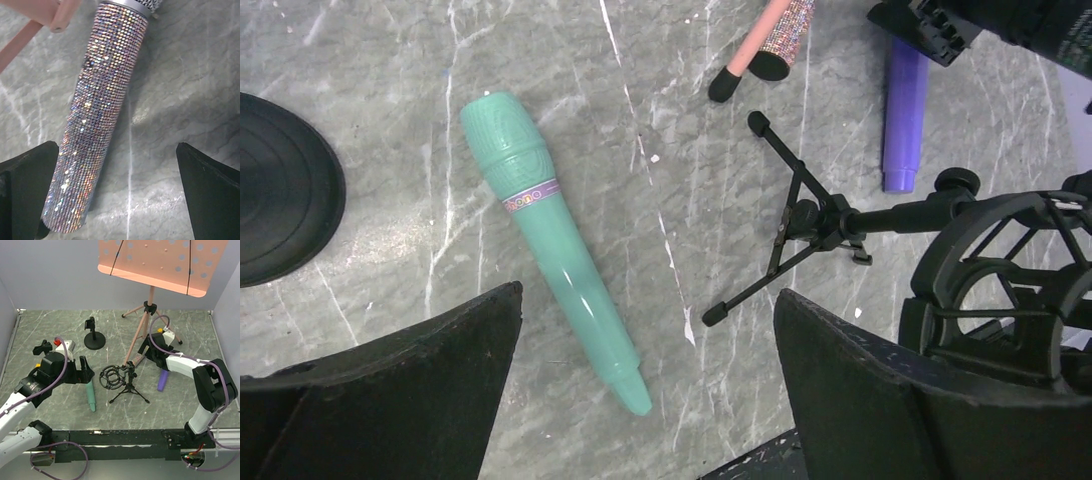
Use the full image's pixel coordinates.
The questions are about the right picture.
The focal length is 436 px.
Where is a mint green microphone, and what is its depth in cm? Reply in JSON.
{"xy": [553, 240], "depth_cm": 27.5}
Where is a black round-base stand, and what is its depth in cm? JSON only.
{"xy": [280, 189], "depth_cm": 23.8}
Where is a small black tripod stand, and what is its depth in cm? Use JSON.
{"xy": [813, 221], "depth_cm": 30.0}
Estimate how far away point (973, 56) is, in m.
0.498
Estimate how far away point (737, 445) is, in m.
0.357
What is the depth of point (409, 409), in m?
0.084
